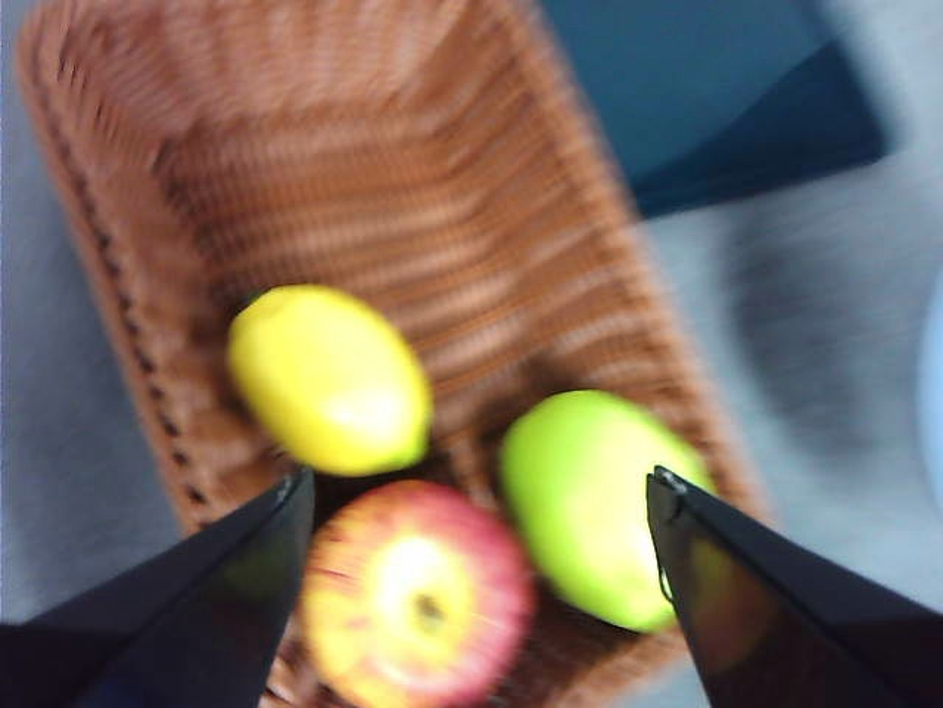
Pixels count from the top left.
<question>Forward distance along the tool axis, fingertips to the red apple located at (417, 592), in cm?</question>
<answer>6.3cm</answer>
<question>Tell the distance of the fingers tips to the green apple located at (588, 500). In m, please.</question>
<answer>0.115m</answer>
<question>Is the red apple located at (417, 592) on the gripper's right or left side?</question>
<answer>Left</answer>
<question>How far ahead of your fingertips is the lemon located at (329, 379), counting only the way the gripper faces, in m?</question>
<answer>0.107m</answer>
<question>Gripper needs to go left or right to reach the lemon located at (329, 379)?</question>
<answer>Left</answer>
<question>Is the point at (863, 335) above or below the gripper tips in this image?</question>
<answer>Above</answer>
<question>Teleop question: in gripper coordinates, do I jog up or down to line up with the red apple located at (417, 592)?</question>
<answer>Down</answer>
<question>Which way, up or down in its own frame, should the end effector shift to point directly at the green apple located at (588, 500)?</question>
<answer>Down</answer>
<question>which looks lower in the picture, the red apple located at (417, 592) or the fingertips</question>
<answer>The red apple located at (417, 592)</answer>
